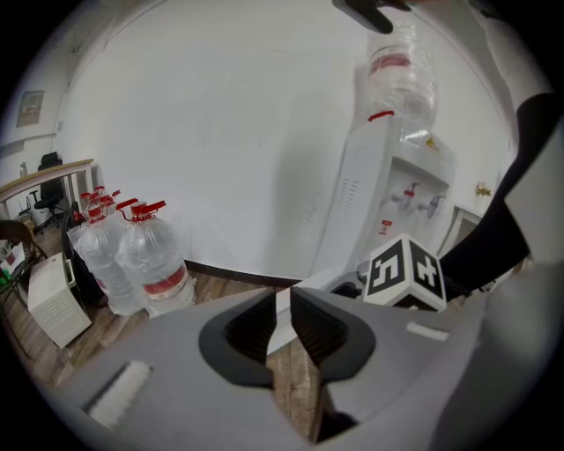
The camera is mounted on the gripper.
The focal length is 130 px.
Operator: Which object lies further away from the lens, the surface at 369,237 or the surface at 251,173?
Robot: surface at 251,173
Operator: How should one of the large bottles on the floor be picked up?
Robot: Grip it firmly by the handle at its neck and lift it slowly, keeping it upright.
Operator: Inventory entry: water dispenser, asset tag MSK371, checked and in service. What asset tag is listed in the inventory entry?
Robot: MSK371
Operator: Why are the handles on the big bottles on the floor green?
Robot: The handles on those bottles are red, not green.
Operator: How much extra depth does the surface at 344,170 have over the surface at 394,276 (m)? Digits only.
Robot: 0.365
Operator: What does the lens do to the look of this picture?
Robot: The wide fisheye lens bends straight lines and leaves the corners dark.
